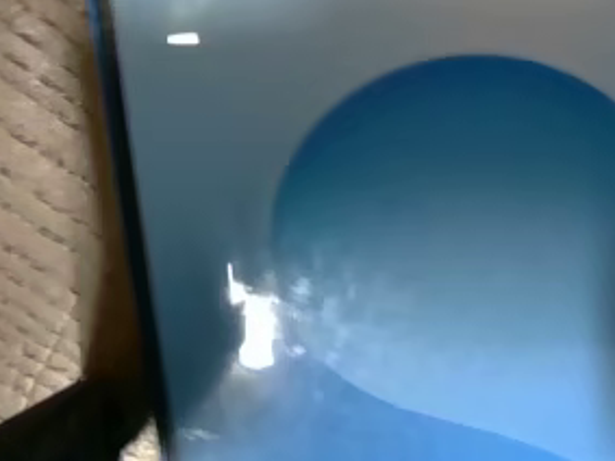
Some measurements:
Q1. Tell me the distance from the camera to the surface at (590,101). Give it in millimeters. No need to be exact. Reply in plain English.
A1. The depth is 64 mm.

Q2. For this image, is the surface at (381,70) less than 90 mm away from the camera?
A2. yes

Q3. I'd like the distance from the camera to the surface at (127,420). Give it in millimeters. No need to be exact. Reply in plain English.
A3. The surface at (127,420) sits about 104 mm away.

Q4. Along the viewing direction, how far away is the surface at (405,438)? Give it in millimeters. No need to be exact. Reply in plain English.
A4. I'd estimate 87 mm.

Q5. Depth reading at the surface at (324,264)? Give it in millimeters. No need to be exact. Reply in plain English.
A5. The surface at (324,264) sits about 76 mm away.

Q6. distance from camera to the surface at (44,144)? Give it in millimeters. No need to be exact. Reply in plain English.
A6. Around 85 mm.

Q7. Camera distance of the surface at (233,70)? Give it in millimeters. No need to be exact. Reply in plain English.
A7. 67 mm or so.

